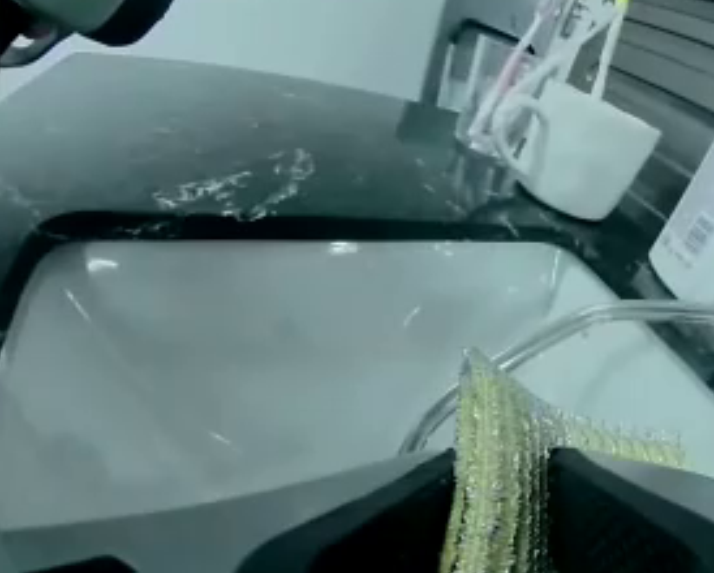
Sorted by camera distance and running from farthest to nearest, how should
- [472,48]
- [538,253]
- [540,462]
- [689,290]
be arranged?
[472,48]
[538,253]
[689,290]
[540,462]

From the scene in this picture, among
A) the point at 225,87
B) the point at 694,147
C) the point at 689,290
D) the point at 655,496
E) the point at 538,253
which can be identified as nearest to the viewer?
the point at 655,496

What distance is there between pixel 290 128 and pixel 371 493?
0.261m

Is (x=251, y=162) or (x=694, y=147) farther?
(x=694, y=147)

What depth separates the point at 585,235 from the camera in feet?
0.823

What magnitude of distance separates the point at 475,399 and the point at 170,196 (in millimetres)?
164

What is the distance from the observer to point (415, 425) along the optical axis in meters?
0.211

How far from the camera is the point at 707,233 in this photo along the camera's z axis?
6.87 inches

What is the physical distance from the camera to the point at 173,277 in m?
0.194

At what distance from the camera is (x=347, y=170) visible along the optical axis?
0.251 meters

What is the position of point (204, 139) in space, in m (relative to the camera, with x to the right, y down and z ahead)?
(-0.098, -0.087, 0.247)

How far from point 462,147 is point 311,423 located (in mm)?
268

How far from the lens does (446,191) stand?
258 millimetres

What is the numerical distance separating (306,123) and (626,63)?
59.2cm

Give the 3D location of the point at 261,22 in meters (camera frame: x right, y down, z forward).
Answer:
(-0.493, -1.114, 1.610)

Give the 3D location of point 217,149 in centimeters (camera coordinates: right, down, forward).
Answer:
(-8.5, -7.7, 23.8)

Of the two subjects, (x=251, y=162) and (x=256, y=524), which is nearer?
(x=256, y=524)

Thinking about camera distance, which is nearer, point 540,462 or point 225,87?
point 540,462

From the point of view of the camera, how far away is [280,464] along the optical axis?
0.657ft

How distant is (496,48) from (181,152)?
6.414 feet

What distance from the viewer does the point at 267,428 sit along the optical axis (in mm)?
206

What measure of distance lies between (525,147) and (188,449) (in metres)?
0.288

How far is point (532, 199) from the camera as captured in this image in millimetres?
281
